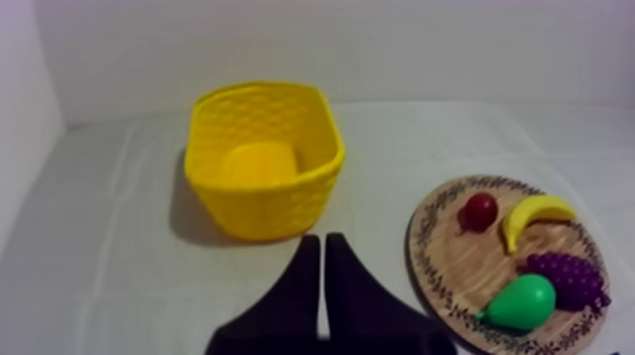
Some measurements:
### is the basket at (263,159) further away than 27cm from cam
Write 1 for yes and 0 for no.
1

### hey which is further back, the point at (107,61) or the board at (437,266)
the point at (107,61)

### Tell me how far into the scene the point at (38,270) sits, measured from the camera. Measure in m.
0.422m

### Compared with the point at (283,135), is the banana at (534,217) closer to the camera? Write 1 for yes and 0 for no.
1

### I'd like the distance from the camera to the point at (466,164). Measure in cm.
62.9cm

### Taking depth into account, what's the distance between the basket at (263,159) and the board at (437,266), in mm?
320mm

